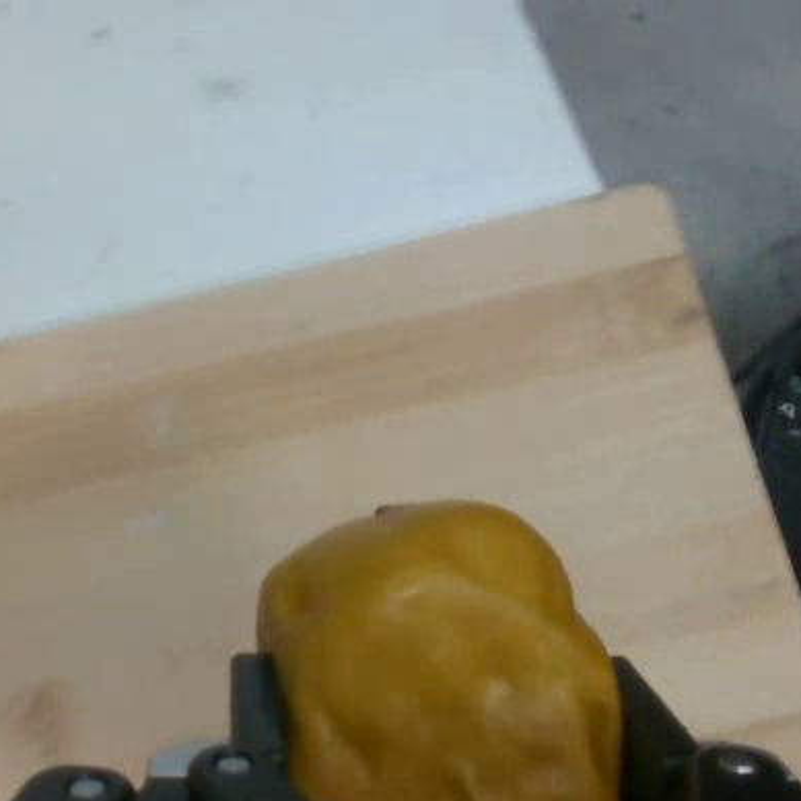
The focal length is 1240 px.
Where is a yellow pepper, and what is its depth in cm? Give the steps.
Position in the image: (449, 684)
Edge pixels: (292, 719), (617, 699)
Size in the image = √((617 − 292)² + (719 − 699)²) = 326 px
Physical size ≈ 4.0 cm
Depth = focal length × physical size ÷ size in the image = 1240 × 4.0 ÷ 326 = 15.2 cm
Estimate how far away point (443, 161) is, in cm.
35.4
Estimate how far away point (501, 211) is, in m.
0.350
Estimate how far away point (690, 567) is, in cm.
32.3
